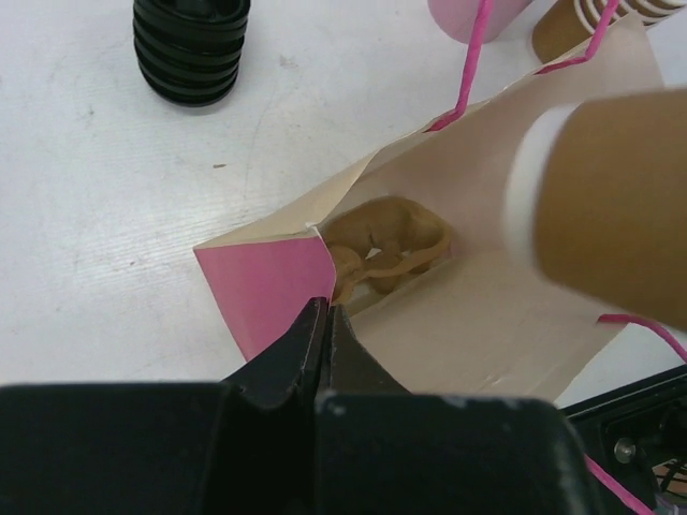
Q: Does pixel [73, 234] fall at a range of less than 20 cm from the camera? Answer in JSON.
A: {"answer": false}
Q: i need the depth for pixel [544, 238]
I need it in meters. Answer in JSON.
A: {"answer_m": 0.131}
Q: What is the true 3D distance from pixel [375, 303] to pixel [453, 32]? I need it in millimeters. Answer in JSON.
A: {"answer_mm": 319}
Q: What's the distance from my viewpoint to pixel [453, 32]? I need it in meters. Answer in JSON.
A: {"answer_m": 0.470}
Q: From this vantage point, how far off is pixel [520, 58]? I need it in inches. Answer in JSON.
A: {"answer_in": 19.6}
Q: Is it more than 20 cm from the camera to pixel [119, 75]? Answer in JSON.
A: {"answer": true}
